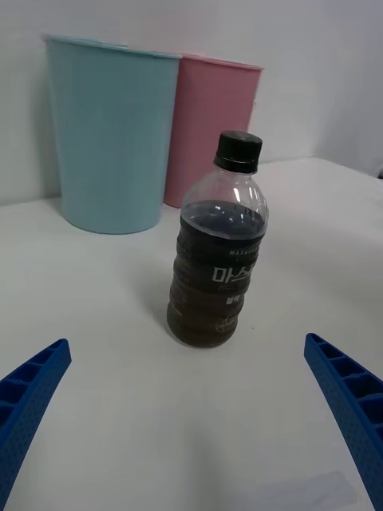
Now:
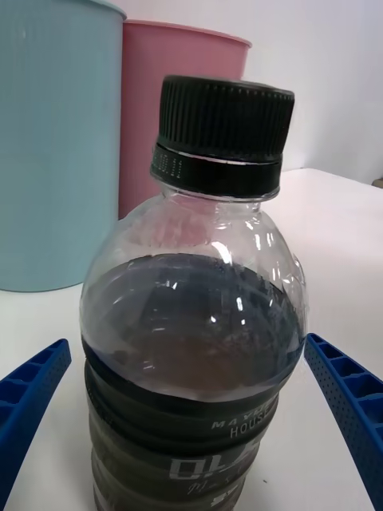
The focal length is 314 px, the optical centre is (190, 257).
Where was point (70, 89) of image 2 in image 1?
[148, 107]
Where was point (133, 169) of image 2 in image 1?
[175, 155]
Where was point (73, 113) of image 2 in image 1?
[147, 121]
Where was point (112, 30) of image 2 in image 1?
[173, 69]
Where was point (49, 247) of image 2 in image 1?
[124, 205]
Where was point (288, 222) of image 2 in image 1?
[287, 200]
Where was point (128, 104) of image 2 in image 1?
[175, 111]
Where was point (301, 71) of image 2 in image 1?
[309, 74]
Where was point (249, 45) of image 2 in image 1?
[262, 69]
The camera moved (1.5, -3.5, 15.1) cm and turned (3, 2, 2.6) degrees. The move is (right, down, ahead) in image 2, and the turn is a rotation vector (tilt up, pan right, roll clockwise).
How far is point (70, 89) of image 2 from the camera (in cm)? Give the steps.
Same point in image 1: (148, 107)
Lens distortion: small
Without the rotation = (148, 107) rotated by (-3, -2, -2.6) degrees = (132, 128)
Disparity in x = 132 − 70 = 62 px
Pixels from centre = 132 − 190 = -58 px
Depth = (focal length × move right − pixels from centre × move ahead) / disparity = (314 × 1.5 − (-58) × 15.1) / 62 = (471 − (-875.8)) / 62 = 1346.8 / 62 = 21.7 cm
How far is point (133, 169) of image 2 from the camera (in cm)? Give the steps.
Same point in image 1: (175, 155)
Lens distortion: small
Without the rotation = (175, 155) rotated by (-3, -2, -2.6) degrees = (160, 174)
Disparity in x = 160 − 133 = 27 px
Pixels from centre = 160 − 190 = -30 px
Depth = (focal length × move right − pixels from centre × move ahead) / disparity = (314 × 1.5 − (-30) × 15.1) / 27 = (471 − (-453)) / 27 = 924 / 27 = 34.2 cm
